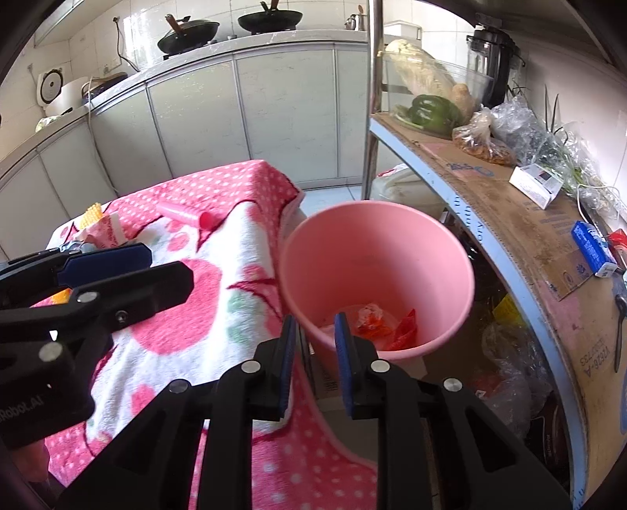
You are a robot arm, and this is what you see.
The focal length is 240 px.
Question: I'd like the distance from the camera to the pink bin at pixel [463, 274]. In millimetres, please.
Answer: around 243 millimetres

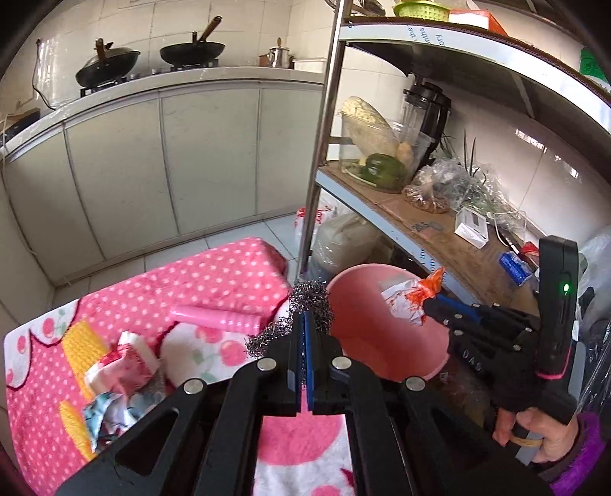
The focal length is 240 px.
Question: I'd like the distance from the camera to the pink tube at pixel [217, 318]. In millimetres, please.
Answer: around 241 millimetres

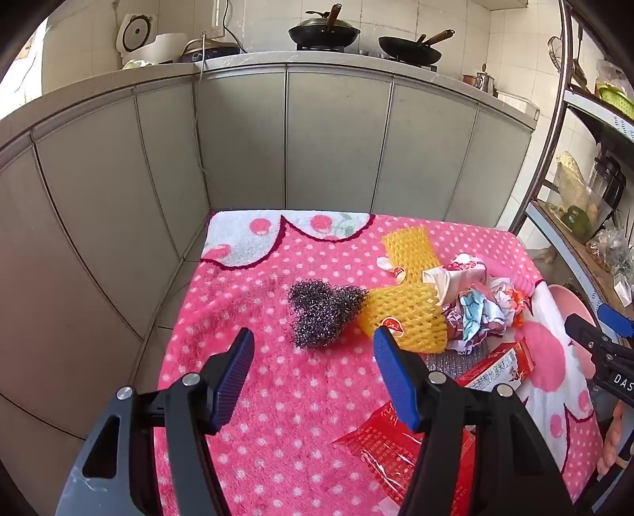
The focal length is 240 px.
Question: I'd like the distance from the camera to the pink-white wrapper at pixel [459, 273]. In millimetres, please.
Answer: around 208 millimetres

